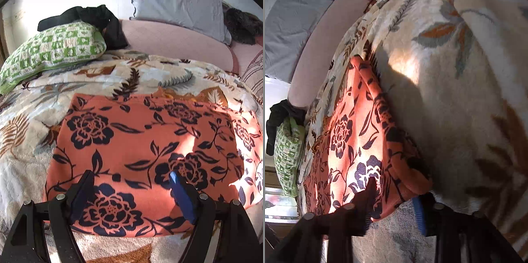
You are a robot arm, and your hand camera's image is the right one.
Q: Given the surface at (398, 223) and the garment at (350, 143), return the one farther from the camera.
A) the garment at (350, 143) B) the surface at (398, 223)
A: A)
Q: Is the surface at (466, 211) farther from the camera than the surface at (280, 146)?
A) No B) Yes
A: A)
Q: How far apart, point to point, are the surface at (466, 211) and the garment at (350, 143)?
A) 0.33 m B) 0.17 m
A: B)
